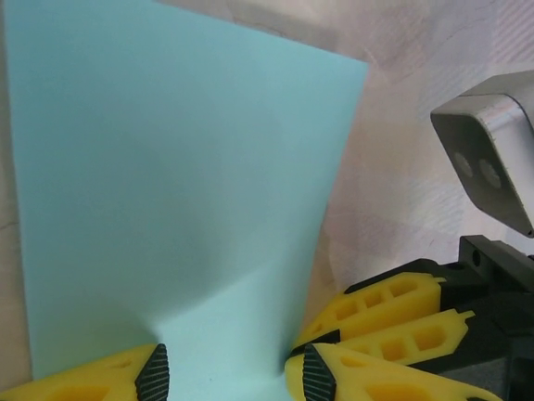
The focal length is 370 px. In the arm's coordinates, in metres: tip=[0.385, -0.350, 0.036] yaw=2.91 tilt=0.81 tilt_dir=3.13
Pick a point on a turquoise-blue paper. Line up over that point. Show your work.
Turquoise-blue paper: pixel (180, 135)
Spot straight below the gripper: (197, 338)
Offset right in the picture ~ -0.004 m
Offset up in the picture ~ 0.057 m
Picture right, in the arm's axes = (cos(yaw), sin(yaw)) = (cos(2.91), sin(2.91)) = (-0.973, 0.230)
Picture up, in the arm's axes = (-sin(yaw), cos(yaw)) = (-0.230, -0.973)
Move = offset right * picture right + offset up * picture up = -0.004 * (-0.973, 0.230) + 0.057 * (-0.230, -0.973) = (-0.009, -0.056) m
Goal = tip + move = (0.385, -0.350) + (-0.009, -0.056) = (0.376, -0.406) m
Length of the move = sqrt((-0.009)**2 + (-0.056)**2) = 0.057 m
Already lined up (within 0.02 m)? 0.057 >= 0.02, so no
